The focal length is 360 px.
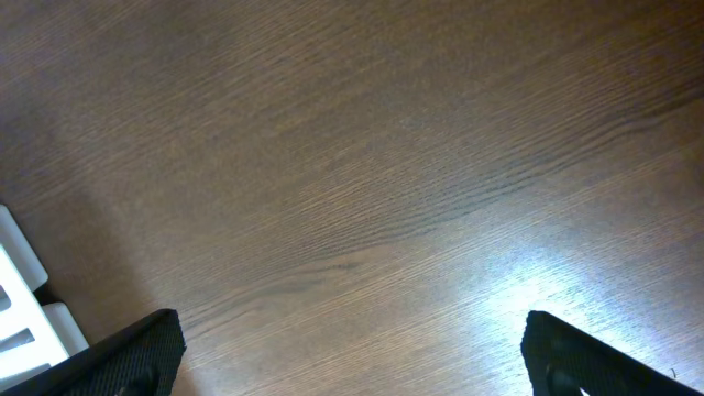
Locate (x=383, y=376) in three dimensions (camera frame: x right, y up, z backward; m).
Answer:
(0.032, -0.169, -0.332)

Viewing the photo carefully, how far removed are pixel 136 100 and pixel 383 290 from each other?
271mm

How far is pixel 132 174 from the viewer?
31.4cm

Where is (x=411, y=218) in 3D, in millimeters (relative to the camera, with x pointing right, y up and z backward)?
(55, -19, -310)

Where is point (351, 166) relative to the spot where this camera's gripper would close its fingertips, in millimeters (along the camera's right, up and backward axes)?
(2, 60, -211)

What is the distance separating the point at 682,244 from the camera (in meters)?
0.303

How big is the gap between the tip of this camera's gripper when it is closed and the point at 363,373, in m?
0.272

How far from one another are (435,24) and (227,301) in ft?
0.985

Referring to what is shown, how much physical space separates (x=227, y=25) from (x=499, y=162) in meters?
0.254

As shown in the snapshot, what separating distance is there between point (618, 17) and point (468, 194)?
181mm

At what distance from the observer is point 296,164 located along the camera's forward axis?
0.307 meters

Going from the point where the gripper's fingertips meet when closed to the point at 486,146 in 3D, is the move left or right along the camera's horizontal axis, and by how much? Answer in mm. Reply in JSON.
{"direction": "right", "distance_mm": 116}

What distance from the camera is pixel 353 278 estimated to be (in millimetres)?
320

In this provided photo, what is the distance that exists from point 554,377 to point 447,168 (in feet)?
0.767

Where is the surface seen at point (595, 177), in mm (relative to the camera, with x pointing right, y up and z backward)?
(208, 16, -298)

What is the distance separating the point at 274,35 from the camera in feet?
0.959

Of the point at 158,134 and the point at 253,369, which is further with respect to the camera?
the point at 253,369

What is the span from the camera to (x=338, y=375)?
334 millimetres

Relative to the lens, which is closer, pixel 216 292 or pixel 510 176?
pixel 510 176

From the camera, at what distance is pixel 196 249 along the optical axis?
0.322 meters

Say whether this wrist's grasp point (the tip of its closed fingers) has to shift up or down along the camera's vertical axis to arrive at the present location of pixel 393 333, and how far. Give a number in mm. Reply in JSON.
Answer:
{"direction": "down", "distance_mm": 91}

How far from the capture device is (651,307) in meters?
0.312

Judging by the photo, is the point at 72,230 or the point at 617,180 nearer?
the point at 617,180

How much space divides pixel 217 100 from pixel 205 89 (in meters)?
0.014

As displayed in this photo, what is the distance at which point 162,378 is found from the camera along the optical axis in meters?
0.086
